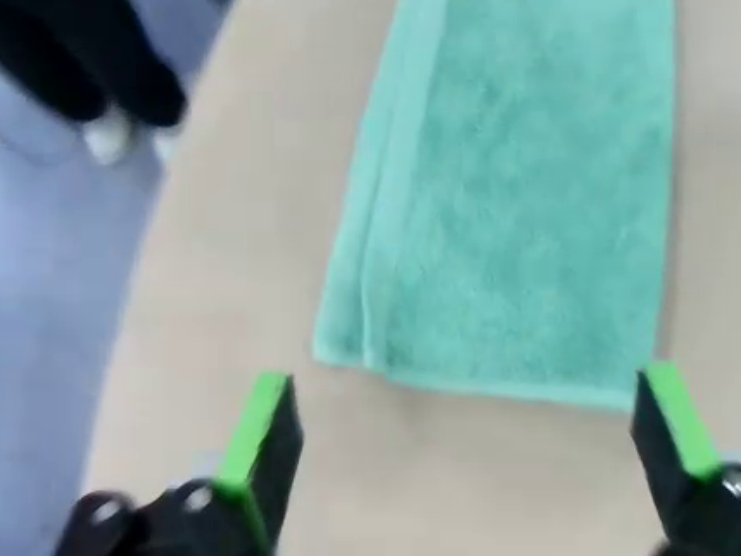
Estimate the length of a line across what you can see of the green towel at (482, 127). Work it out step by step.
True span ≈ 18.0 cm
Edge pixels: (366, 113), (671, 151)
Apparent span = sqrt((671 - 366)^2 + (151 - 113)^2) = 307 px
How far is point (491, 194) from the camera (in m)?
0.347
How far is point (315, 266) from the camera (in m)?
0.338
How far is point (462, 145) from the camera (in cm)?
35.7
